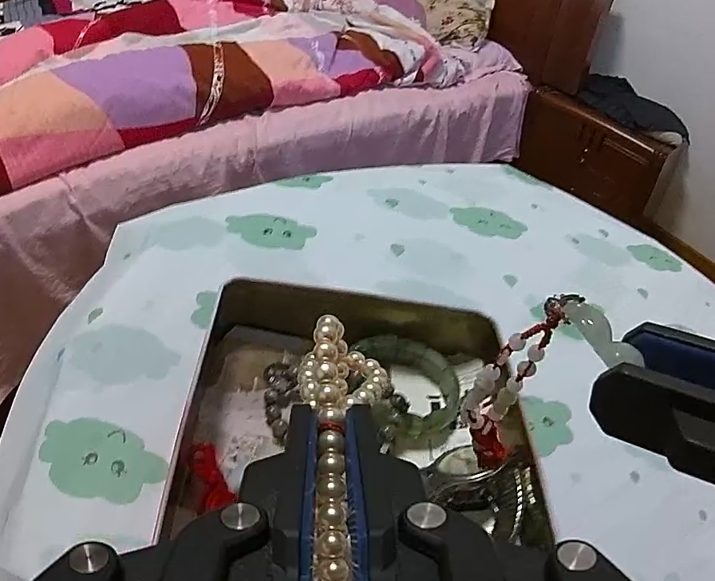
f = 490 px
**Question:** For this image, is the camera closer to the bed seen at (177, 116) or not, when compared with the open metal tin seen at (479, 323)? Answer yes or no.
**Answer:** No

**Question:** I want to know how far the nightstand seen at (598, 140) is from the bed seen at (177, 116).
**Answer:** Looks like 1288 mm.

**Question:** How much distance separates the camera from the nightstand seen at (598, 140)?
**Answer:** Estimated at 1419 mm.

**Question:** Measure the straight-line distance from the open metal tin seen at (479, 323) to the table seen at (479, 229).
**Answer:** Approximately 164 mm.

